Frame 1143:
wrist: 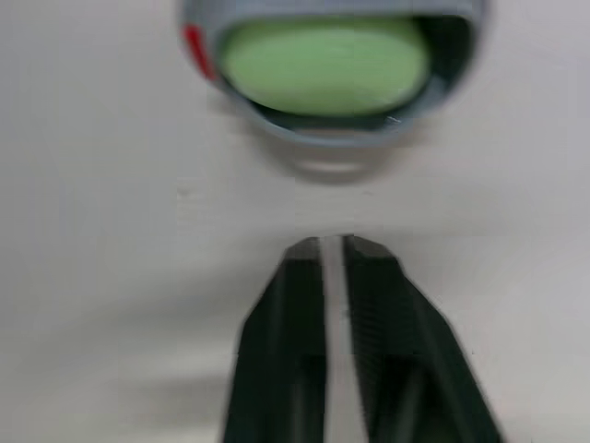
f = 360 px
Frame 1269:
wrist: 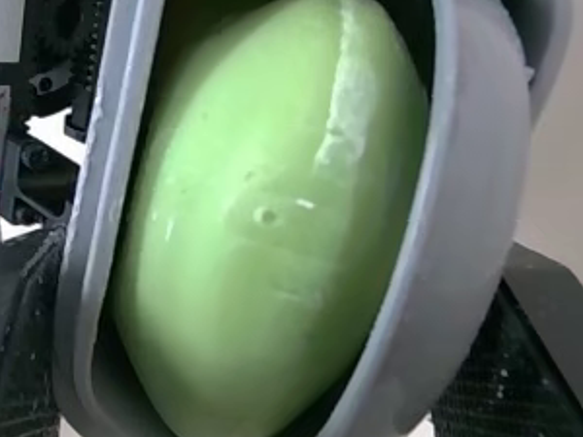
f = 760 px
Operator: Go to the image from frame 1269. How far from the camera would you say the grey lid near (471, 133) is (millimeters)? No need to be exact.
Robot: 63
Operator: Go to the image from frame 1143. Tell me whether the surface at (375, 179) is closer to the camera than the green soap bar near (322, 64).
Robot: no
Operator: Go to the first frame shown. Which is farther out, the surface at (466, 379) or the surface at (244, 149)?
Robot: surface at (244, 149)
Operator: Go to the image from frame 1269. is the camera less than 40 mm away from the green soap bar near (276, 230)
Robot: no
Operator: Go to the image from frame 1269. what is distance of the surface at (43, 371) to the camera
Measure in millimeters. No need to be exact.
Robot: 70
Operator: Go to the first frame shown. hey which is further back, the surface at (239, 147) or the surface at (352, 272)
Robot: surface at (239, 147)
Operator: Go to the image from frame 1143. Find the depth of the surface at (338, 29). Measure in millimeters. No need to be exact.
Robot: 70
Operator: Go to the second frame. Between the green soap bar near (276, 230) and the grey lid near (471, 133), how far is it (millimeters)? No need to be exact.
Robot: 17
